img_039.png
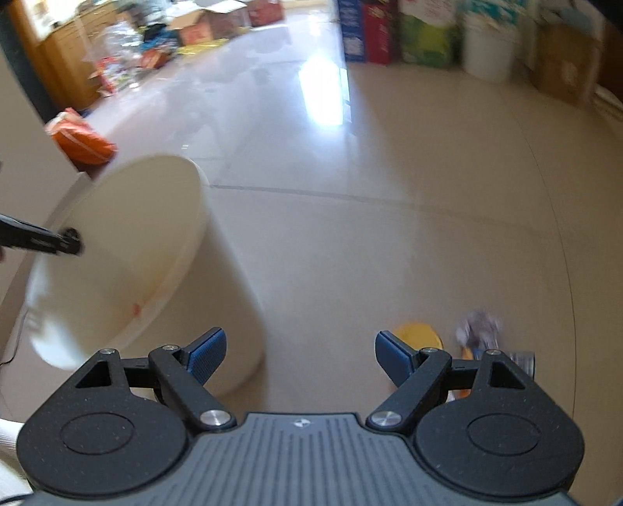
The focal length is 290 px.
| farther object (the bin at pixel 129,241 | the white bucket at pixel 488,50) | the white bucket |
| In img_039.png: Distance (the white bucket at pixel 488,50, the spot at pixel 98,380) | 134 cm |
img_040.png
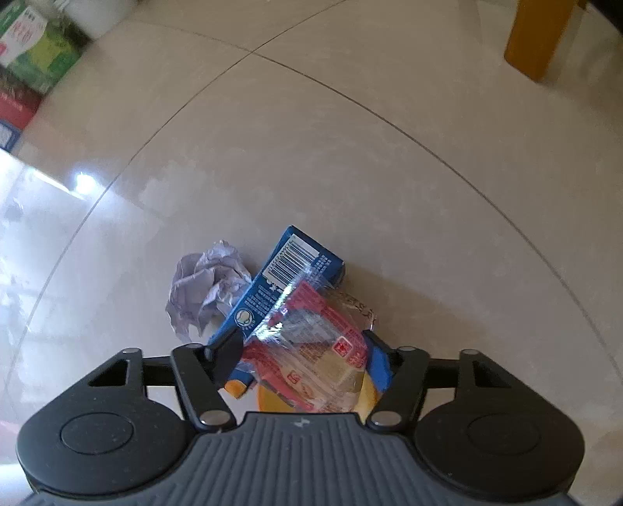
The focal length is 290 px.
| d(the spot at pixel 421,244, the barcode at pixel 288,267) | 11 cm |
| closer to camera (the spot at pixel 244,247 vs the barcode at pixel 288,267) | the barcode at pixel 288,267 |
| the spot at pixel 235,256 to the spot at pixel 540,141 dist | 33 cm |
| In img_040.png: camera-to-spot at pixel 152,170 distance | 31 cm |
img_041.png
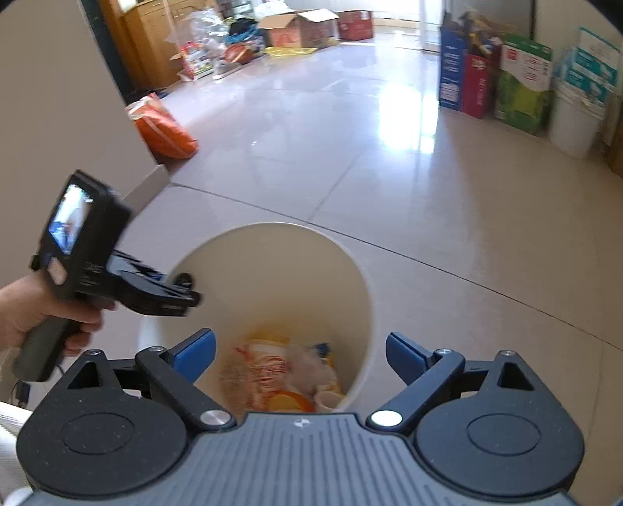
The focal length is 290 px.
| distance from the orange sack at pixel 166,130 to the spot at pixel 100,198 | 87 cm |
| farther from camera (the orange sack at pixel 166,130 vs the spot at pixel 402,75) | the spot at pixel 402,75 |
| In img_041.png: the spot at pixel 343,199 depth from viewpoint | 73 cm |
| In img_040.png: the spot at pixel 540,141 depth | 21 cm |
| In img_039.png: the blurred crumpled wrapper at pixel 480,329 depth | 36 cm |
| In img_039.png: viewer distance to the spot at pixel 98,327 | 31 cm |
